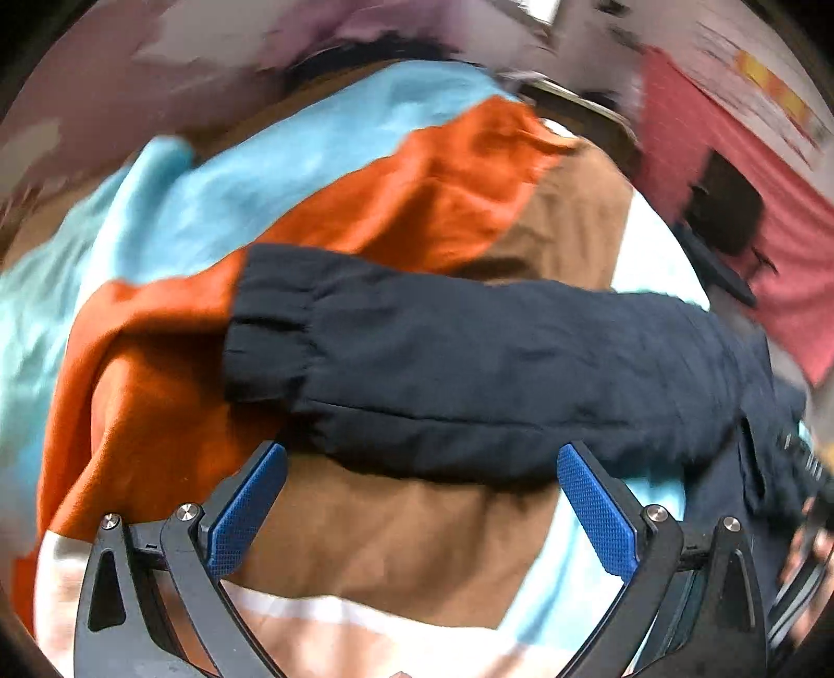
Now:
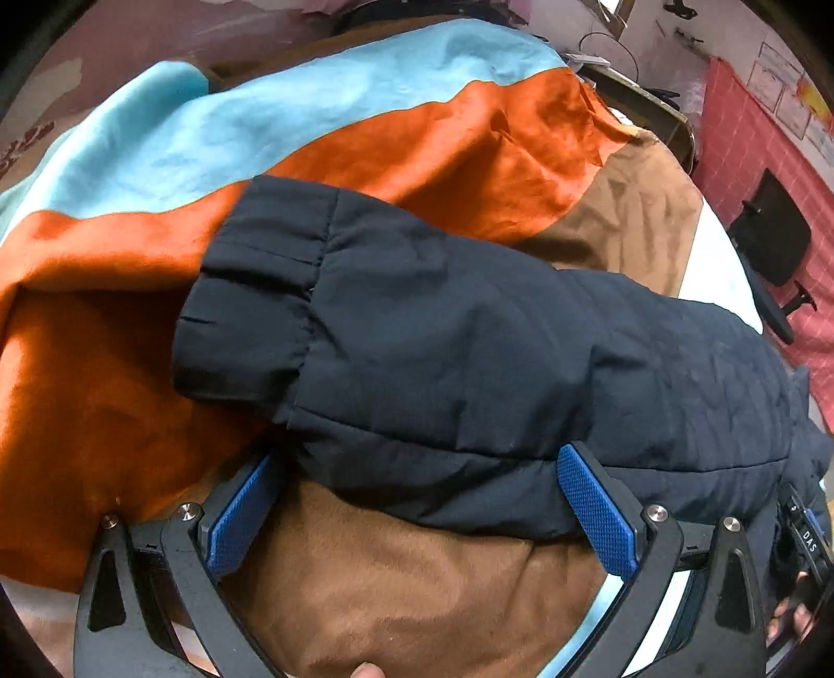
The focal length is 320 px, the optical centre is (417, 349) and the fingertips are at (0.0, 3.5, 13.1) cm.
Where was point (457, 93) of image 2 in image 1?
[399, 146]
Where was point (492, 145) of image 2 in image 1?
[430, 190]
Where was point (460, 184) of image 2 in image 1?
[407, 228]
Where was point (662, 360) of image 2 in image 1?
[587, 345]
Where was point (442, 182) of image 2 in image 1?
[392, 229]
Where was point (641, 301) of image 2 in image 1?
[570, 300]
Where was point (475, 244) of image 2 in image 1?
[421, 278]
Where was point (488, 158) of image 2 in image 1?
[428, 201]
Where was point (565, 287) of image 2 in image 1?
[497, 301]
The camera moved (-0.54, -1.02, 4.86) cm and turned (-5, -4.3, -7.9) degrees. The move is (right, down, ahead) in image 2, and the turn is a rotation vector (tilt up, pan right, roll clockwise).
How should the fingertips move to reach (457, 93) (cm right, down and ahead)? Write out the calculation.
Match in image 1: (399, 146)
Lens distortion: too large to triangulate
Depth ≈ 20.6 cm
Right of the camera ≈ 3.4 cm
Down from the camera ≈ -21.8 cm
From the fingertips = (right, down, depth) − fingertips = (3.4, -21.8, 20.6) − (0.0, 3.5, 13.1) = (3.4, -25.3, 7.5) cm
Between the fingers? no
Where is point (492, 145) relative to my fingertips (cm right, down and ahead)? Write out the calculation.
Match in image 1: (430, 190)
Lens distortion: too large to triangulate
Depth ≈ 20.3 cm
Right of the camera ≈ 5.7 cm
Down from the camera ≈ -15.6 cm
From the fingertips = (right, down, depth) − fingertips = (5.7, -15.6, 20.3) − (0.0, 3.5, 13.1) = (5.7, -19.1, 7.2) cm
Between the fingers? no
